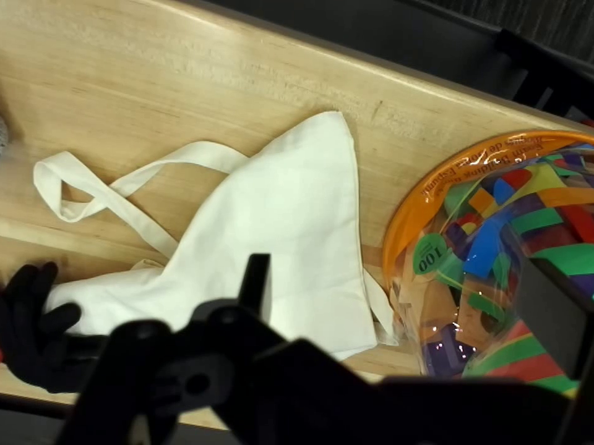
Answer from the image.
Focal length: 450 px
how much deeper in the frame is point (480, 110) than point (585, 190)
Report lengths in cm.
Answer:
7.3
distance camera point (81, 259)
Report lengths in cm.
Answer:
51.1
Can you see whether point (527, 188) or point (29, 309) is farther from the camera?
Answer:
point (29, 309)
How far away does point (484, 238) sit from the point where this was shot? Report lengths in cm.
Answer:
35.7
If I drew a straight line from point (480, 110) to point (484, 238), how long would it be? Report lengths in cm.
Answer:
12.6
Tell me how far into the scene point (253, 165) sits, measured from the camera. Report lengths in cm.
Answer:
40.0
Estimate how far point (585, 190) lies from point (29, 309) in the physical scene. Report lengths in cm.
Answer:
52.5
